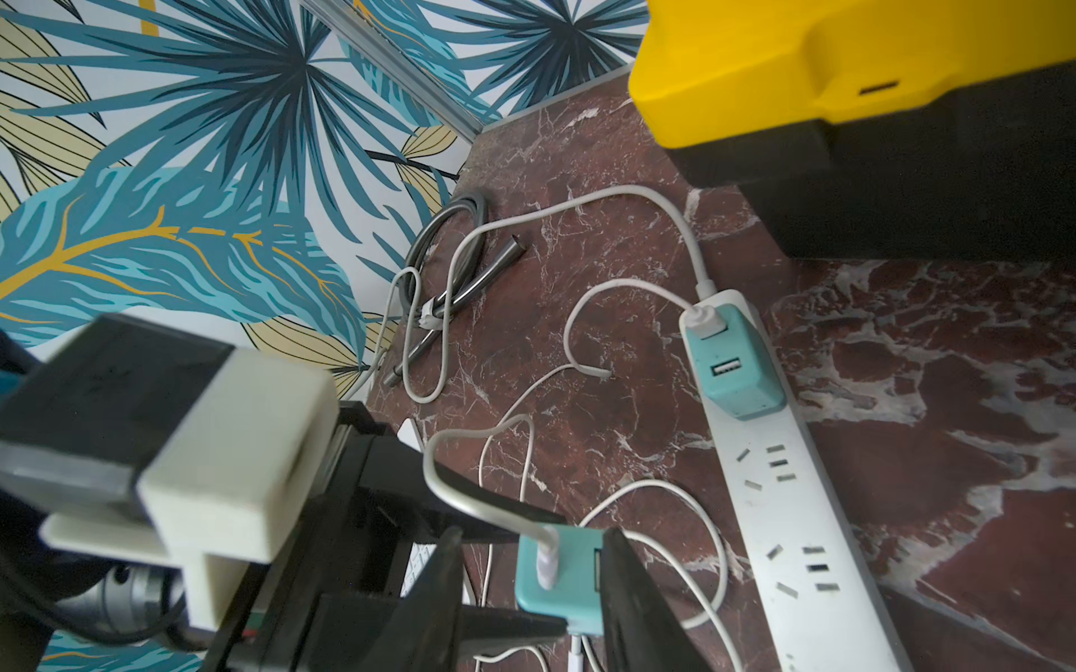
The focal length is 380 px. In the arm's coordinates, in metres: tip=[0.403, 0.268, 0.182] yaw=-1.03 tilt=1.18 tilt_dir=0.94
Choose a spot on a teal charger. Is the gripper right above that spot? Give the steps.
Teal charger: at (734, 365)
Where the gripper would land: (746, 568)
Error right in the image ~ 0.037 m (measured in the arm's xy plane; from this camera angle, the point appears left of the landing spot)
Error up in the image ~ 0.071 m
Image right, in the arm's axes = (cos(yaw), sin(yaw)) = (cos(-1.03), sin(-1.03)) = (0.515, -0.857)
Image up, in the arm's axes = (-sin(yaw), cos(yaw)) = (0.857, 0.515)
Move = error right * image right + error up * image up = 0.037 * (0.515, -0.857) + 0.071 * (0.857, 0.515) = (0.080, 0.005) m
New position = tip + move = (0.403, 0.268) + (0.080, 0.005) = (0.483, 0.273) m
Distance to move = sqrt(0.080**2 + 0.005**2) = 0.080 m
Lined up (within 0.02 m)? 0.080 >= 0.02, so no
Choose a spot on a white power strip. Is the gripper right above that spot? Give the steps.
White power strip: at (831, 626)
Where the gripper would land: (746, 568)
Error right in the image ~ 0.035 m
Error up in the image ~ -0.020 m
Image right, in the arm's axes = (cos(yaw), sin(yaw)) = (cos(-1.03), sin(-1.03)) = (0.515, -0.857)
Image up, in the arm's axes = (-sin(yaw), cos(yaw)) = (0.857, 0.515)
Move = error right * image right + error up * image up = 0.035 * (0.515, -0.857) + (-0.020) * (0.857, 0.515) = (0.001, -0.040) m
New position = tip + move = (0.403, 0.268) + (0.001, -0.040) = (0.404, 0.228) m
Distance to move = sqrt(0.001**2 + (-0.040)**2) = 0.040 m
Lined up (within 0.02 m)? 0.040 >= 0.02, so no
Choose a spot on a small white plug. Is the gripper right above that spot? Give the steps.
Small white plug: at (704, 320)
Where the gripper would land: (746, 568)
Error right in the image ~ 0.034 m (measured in the arm's xy plane; from this camera angle, the point appears left of the landing spot)
Error up in the image ~ 0.086 m
Image right, in the arm's axes = (cos(yaw), sin(yaw)) = (cos(-1.03), sin(-1.03)) = (0.515, -0.857)
Image up, in the arm's axes = (-sin(yaw), cos(yaw)) = (0.857, 0.515)
Move = error right * image right + error up * image up = 0.034 * (0.515, -0.857) + 0.086 * (0.857, 0.515) = (0.091, 0.015) m
New position = tip + move = (0.403, 0.268) + (0.091, 0.015) = (0.494, 0.283) m
Distance to move = sqrt(0.091**2 + 0.015**2) = 0.092 m
Lined up (within 0.02 m)? 0.092 >= 0.02, so no
